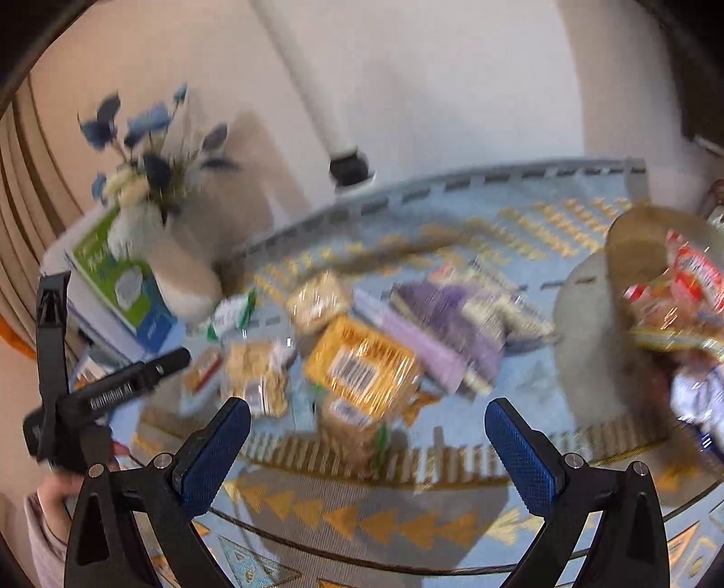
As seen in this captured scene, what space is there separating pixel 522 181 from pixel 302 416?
29.7cm

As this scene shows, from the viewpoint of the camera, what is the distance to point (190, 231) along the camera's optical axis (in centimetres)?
40.7

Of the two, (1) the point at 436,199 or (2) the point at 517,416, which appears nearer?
(2) the point at 517,416

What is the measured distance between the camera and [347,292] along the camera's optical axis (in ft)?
0.705

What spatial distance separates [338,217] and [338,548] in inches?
10.97

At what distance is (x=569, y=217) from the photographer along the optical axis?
8.75 inches

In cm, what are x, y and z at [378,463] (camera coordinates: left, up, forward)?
(-1.0, -10.0, 17.8)

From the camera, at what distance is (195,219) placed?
0.386 m

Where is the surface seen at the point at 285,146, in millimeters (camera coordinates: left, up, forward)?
(96, 215, 288)

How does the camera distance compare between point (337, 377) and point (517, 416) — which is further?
point (337, 377)

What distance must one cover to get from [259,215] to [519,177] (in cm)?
34.3

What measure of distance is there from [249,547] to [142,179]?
1.328 feet

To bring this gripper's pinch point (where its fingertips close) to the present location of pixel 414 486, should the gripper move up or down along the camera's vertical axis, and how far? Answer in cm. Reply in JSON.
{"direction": "down", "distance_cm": 7.3}

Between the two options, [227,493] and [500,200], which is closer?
[227,493]

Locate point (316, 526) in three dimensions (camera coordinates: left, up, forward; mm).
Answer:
(33, -145, 155)

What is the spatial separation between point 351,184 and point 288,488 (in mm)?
266

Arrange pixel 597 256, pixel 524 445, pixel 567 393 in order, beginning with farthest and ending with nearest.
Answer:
1. pixel 597 256
2. pixel 567 393
3. pixel 524 445

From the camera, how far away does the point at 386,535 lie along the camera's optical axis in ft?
0.457

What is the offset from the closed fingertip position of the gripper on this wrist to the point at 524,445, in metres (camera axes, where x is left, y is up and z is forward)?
(-0.049, -0.003, -0.058)

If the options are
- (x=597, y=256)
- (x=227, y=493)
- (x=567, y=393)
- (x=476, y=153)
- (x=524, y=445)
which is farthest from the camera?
(x=476, y=153)

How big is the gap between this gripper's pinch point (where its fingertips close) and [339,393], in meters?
0.059

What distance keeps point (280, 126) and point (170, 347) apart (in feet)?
1.275

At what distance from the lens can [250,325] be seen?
0.346 meters

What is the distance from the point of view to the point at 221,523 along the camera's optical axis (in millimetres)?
170

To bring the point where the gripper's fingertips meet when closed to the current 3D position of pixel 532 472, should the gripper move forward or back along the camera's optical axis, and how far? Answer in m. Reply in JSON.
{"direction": "back", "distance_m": 0.066}

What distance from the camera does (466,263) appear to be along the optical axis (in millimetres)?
264

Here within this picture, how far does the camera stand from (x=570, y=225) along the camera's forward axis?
224 millimetres
